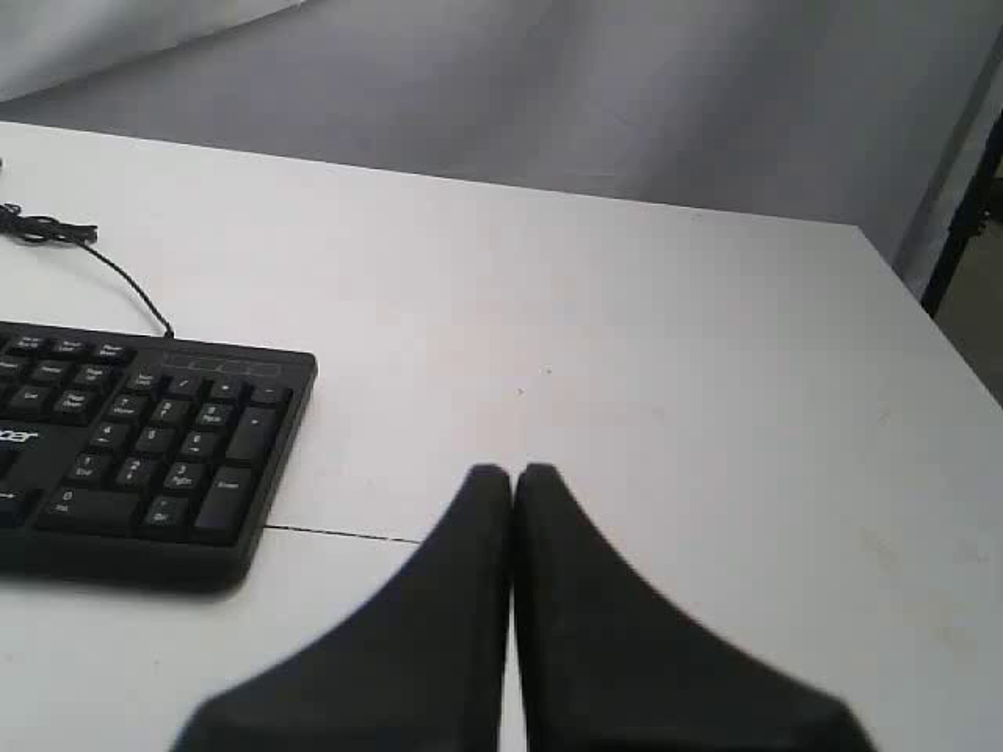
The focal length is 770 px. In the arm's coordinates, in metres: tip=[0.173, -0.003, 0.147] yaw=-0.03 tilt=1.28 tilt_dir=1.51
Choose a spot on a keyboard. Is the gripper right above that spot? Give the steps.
Keyboard: pixel (149, 455)
Where the gripper would land: below the image
Gap right in the image ≈ -0.129 m
Gap up in the image ≈ 0.156 m
Image right, in the arm's axes = (cos(yaw), sin(yaw)) = (cos(-0.03), sin(-0.03)) = (1.000, -0.030)
Image up, in the arm's axes = (-sin(yaw), cos(yaw)) = (0.030, 1.000)
Move = gap right * image right + gap up * image up = -0.129 * (1.000, -0.030) + 0.156 * (0.030, 1.000) = (-0.124, 0.160) m
Goal = tip + move = (0.173, -0.003) + (-0.124, 0.160) = (0.049, 0.157) m
Distance to move = sqrt((-0.124)^2 + 0.160^2) = 0.202 m
Lined up (within 0.02 m)? 0.202 >= 0.02, so no
